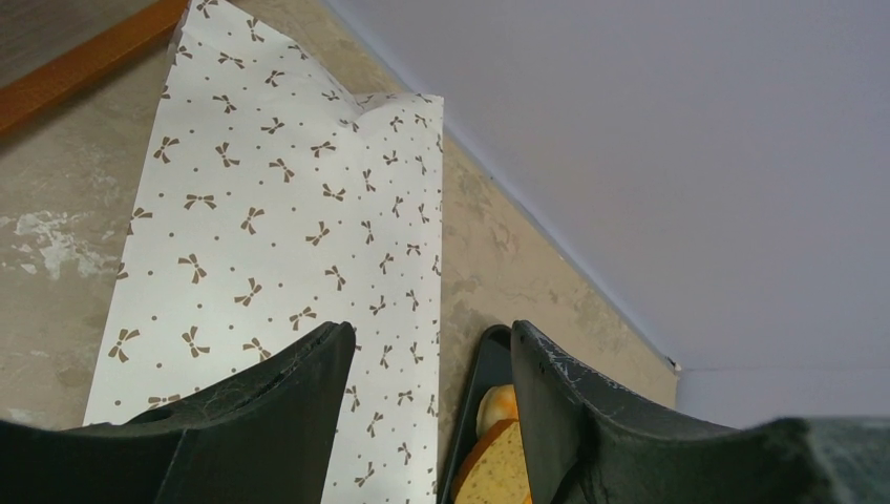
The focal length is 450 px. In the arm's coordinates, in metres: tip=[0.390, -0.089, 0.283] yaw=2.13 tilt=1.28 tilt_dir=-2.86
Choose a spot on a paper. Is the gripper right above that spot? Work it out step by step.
Paper: pixel (285, 236)
Where the gripper would land: (201, 374)
Error right in the picture ≈ 0.009 m
Error up in the picture ≈ 0.083 m
Picture right, in the arm's axes = (cos(yaw), sin(yaw)) = (cos(2.13), sin(2.13)) = (-0.531, 0.848)
Picture up, in the arm's axes = (-sin(yaw), cos(yaw)) = (-0.848, -0.531)
Move = error right * picture right + error up * picture up = 0.009 * (-0.531, 0.848) + 0.083 * (-0.848, -0.531) = (-0.075, -0.036) m
Target = tip + move = (0.390, -0.089) + (-0.075, -0.036) = (0.315, -0.125) m
Distance to move = sqrt((-0.075)^2 + (-0.036)^2) = 0.083 m
Lined up (within 0.02 m)? 0.083 >= 0.02, so no
